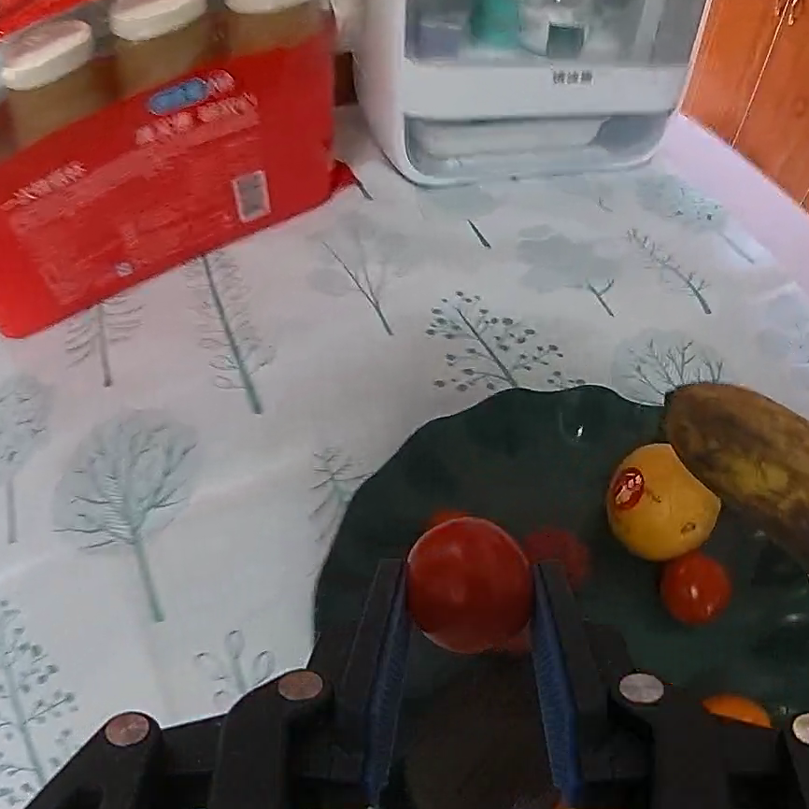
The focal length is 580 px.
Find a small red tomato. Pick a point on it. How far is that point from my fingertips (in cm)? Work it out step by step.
Where the fingertips would meet: at (458, 583), depth: about 13.1 cm
Small red tomato: at (465, 570), depth: about 10.9 cm
Ahead = object depth - fingertip depth = 10.9 - 13.1 = -2.2 cm
Right of the fingertips: about 0.1 cm
Down from the fingertips: about -0.9 cm
Distance = sqrt(ahead^2 + right^2 + down^2) = sqrt((-2.2)^2 + 0.1^2 + (-0.9)^2) = 2.4 cm
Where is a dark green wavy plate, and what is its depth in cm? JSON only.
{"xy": [528, 461], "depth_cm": 28.7}
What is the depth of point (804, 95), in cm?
135.9
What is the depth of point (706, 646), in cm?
24.6
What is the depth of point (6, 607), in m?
0.23
